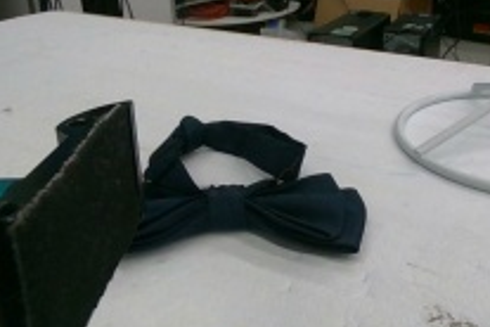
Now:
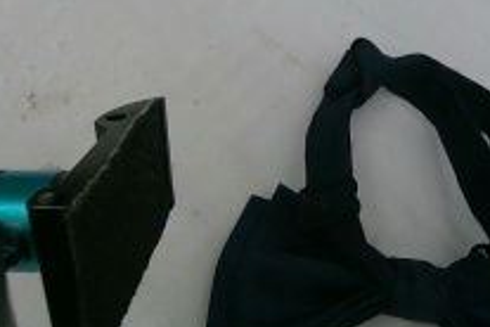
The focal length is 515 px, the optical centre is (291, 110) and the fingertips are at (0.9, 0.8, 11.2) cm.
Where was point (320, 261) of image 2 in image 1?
[160, 199]
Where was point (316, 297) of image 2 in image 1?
[157, 214]
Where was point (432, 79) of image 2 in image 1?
[234, 130]
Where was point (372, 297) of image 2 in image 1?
[195, 203]
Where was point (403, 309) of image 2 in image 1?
[219, 206]
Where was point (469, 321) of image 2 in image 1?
[264, 205]
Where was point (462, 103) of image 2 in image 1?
[254, 133]
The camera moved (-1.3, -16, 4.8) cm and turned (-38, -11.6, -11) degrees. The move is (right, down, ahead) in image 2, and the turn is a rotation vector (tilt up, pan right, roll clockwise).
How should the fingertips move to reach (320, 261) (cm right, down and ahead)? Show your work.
Same point in image 1: (160, 199)
Lens distortion: small
Corrected for the turn = (160, 199) rotated by (38, 11.6, 11) degrees = (281, -182)
Parallax in y = -182 - 261 = -443 px
Pixels from centre = -182 - 110 = -292 px
Depth = (focal length * move down - pixels from centre * move ahead) / parallax = (515 * (-16) - (-292) * 4.8) / (-443) = (-8240 - (-1401.6)) / (-443) = -6838.4 / (-443) = 15.4 cm
Right of the camera = (x - centre x) * depth / focal length = (320 - 291) * 15.4 / 515 = 0.9 cm
Down from the camera = (y - centre y) * depth / focal length = (261 - 110) * 15.4 / 515 = 4.5 cm
Offset = (right, down, depth) - fingertips = (0.9, 4.5, 15.4) - (0.9, 0.8, 11.2) = (0.0, 3.7, 4.2) cm
Is that point where the fingertips would close? no
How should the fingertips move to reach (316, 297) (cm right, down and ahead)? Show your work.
Same point in image 1: (157, 214)
Lens distortion: small
Corrected for the turn = (157, 214) rotated by (38, 11.6, 11) degrees = (276, -165)
Parallax in y = -165 - 297 = -462 px
Pixels from centre = -165 - 110 = -275 px
Depth = (focal length * move down - pixels from centre * move ahead) / parallax = (515 * (-16) - (-275) * 4.8) / (-462) = (-8240 - (-1320)) / (-462) = -6920 / (-462) = 15.0 cm
Right of the camera = (x - centre x) * depth / focal length = (316 - 291) * 15.0 / 515 = 0.7 cm
Down from the camera = (y - centre y) * depth / focal length = (297 - 110) * 15.0 / 515 = 5.4 cm
Offset = (right, down, depth) - fingertips = (0.7, 5.4, 15.0) - (0.9, 0.8, 11.2) = (-0.2, 4.6, 3.8) cm
Is that point where the fingertips would close? no
